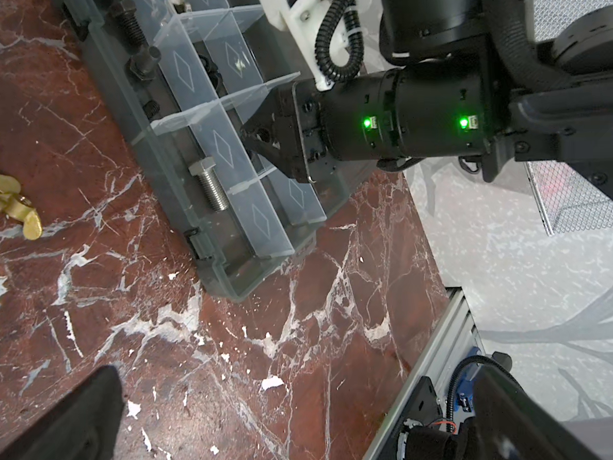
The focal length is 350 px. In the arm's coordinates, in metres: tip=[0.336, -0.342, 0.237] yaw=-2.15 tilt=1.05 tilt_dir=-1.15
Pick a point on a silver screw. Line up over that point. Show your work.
Silver screw: at (208, 187)
Spot straight below the gripper: (80, 354)
Gap right in the picture ≈ 0.077 m
Gap up in the picture ≈ 0.132 m
Picture right, in the arm's axes = (cos(yaw), sin(yaw)) = (cos(-2.15), sin(-2.15)) = (-0.547, -0.837)
Picture up, in the arm's axes = (-sin(yaw), cos(yaw)) = (0.837, -0.547)
Move = gap right × picture right + gap up × picture up = 0.077 × (-0.547, -0.837) + 0.132 × (0.837, -0.547) = (0.068, -0.137) m
Goal = tip + move = (0.336, -0.342) + (0.068, -0.137) = (0.404, -0.479) m
Distance to move = √(0.068² + (-0.137)²) = 0.153 m
Lined up to begin with (within 0.02 m)? 0.153 ≥ 0.02, so no
